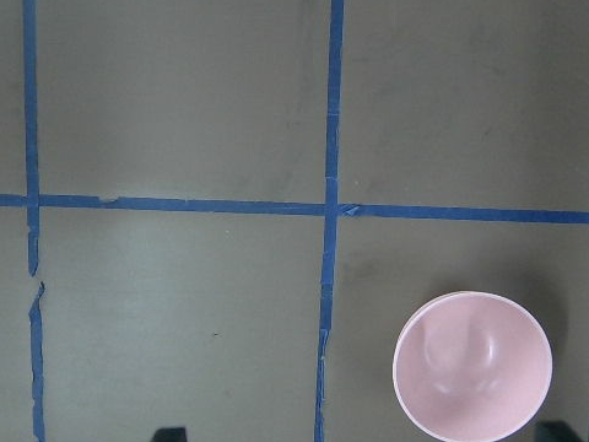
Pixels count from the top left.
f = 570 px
Pixel (x=588, y=225) sits 18 inches from the camera.
A string stretched from pixel (x=588, y=225) to pixel (x=282, y=93) would measure 11 inches.
The distance of pixel (x=335, y=74) from pixel (x=280, y=319) is about 8 inches.
